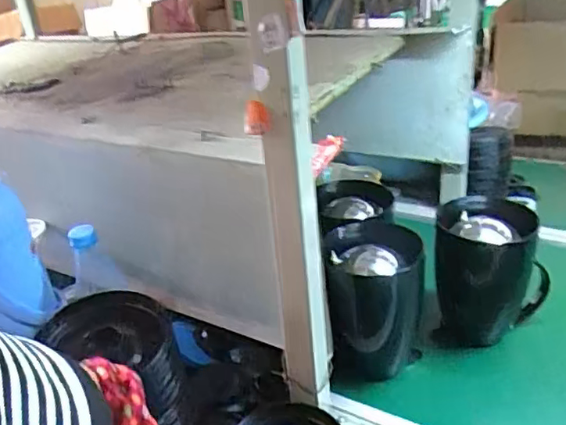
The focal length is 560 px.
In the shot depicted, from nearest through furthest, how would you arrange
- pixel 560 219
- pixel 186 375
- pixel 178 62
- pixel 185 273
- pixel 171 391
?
1. pixel 171 391
2. pixel 186 375
3. pixel 185 273
4. pixel 178 62
5. pixel 560 219

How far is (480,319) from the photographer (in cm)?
79.2

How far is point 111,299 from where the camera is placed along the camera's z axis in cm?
64.5

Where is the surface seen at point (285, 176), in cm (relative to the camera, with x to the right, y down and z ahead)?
(0.3, -3.8, 60.1)

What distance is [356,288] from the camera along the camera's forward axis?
69.0 centimetres

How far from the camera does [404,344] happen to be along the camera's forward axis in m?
0.726

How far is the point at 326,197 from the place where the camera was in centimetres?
84.9

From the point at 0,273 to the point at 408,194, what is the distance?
82.9 centimetres

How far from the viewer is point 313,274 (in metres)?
0.644

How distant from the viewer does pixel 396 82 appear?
1000 millimetres

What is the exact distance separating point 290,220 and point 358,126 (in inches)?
20.58

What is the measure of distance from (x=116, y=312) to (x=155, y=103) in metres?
0.322

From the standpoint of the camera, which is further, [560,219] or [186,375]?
[560,219]

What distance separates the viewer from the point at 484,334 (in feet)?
2.620

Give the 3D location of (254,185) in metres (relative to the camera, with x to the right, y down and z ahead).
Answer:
(-0.031, -0.030, 0.618)

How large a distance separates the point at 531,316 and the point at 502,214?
0.183 meters

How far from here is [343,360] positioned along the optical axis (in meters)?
0.745

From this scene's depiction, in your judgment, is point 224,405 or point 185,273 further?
point 185,273

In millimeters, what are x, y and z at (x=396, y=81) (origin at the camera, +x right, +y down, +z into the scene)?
(202, -233, 998)

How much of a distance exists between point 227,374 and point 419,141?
0.591m

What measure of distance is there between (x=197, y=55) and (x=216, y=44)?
0.229 ft

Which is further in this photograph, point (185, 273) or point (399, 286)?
point (185, 273)

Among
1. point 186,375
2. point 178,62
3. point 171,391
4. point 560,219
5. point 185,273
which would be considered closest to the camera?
point 171,391
